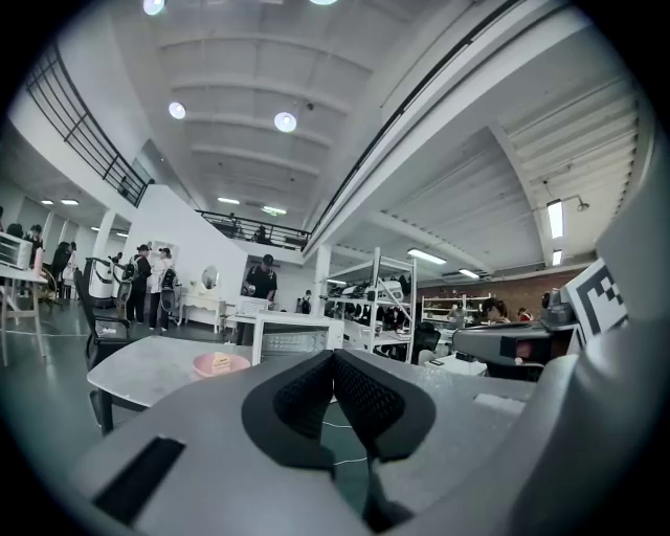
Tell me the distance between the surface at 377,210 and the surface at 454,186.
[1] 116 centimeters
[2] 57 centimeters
[1]

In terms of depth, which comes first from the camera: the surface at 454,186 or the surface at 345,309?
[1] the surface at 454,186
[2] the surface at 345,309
[1]

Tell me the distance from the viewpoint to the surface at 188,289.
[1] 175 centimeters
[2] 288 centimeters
[2]

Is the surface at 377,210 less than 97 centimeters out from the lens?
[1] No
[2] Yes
[1]

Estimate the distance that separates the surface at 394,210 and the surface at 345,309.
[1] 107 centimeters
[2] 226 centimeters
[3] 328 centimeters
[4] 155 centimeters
[2]

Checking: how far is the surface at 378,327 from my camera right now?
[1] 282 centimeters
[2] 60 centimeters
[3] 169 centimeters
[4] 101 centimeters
[3]

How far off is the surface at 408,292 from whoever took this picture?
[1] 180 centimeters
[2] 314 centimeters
[1]

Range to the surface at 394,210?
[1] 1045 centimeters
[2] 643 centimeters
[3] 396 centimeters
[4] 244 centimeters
[4]

